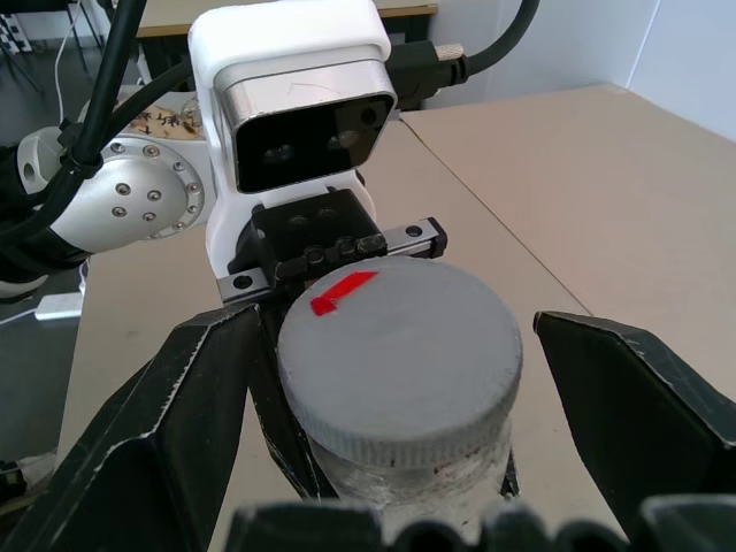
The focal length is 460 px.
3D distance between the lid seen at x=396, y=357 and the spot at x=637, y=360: 40 mm
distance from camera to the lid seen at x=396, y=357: 85 mm
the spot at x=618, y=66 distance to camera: 737 mm
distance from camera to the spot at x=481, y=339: 88 mm
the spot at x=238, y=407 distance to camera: 82 mm
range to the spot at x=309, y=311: 96 mm
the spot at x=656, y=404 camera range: 66 mm
